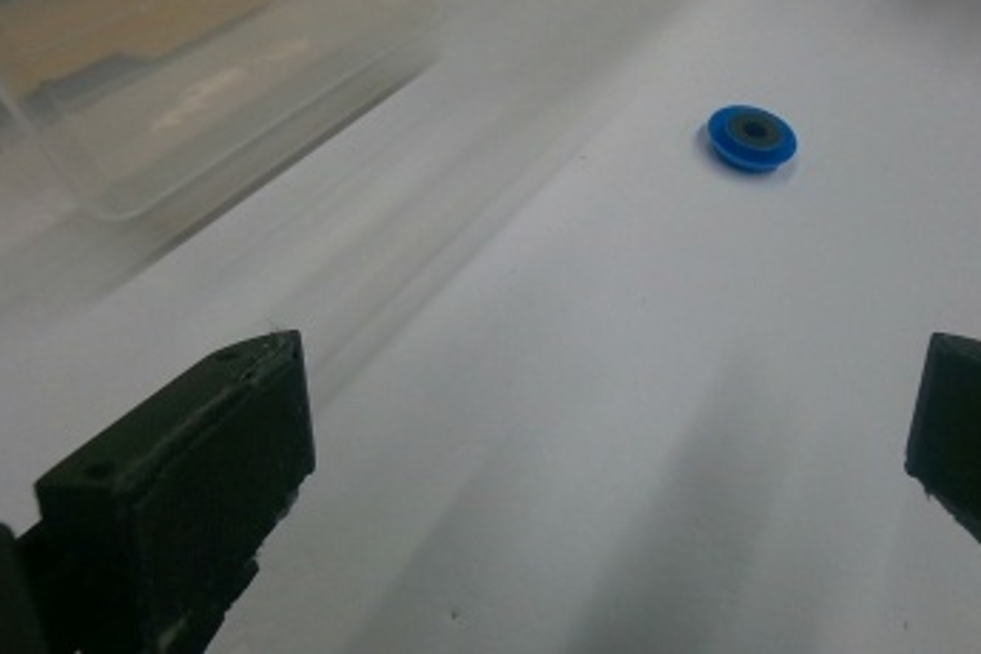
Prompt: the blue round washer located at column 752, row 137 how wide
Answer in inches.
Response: Best guess: 1.1 inches.

